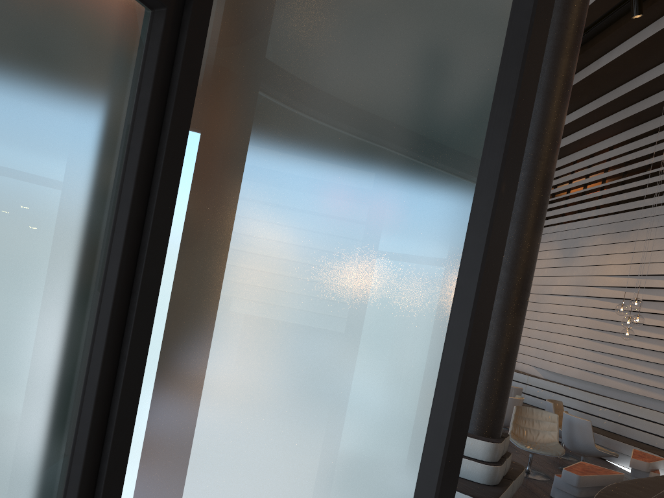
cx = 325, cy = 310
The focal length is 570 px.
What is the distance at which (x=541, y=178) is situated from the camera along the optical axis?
5015mm

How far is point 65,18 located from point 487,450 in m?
4.83

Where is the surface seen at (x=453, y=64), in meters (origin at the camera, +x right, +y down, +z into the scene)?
(0.15, -0.29, 0.67)

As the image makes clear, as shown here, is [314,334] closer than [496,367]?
Yes

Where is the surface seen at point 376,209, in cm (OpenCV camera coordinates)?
(6, -13, 71)

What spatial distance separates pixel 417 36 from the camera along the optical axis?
0.70 m

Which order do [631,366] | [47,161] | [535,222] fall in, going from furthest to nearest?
[631,366]
[535,222]
[47,161]

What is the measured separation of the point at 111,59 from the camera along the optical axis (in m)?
0.71

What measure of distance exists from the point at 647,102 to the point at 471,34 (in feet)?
32.1

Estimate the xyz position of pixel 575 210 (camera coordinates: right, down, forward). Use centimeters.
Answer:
(473, -190, 1081)

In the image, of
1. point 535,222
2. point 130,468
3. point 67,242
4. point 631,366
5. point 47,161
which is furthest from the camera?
point 631,366

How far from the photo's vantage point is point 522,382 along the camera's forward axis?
36.4 ft

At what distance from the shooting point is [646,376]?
8.77 metres

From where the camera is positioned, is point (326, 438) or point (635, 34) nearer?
point (326, 438)

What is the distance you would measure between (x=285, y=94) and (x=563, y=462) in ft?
27.5

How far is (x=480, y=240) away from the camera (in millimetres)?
595

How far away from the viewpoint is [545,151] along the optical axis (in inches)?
197

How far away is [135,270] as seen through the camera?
0.79 m

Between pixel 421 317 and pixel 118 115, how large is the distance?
464 millimetres

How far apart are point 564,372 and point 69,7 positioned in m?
10.7

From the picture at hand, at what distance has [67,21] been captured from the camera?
2.10ft

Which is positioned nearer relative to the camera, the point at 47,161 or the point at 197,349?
the point at 47,161

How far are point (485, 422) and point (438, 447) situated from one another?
15.5 feet
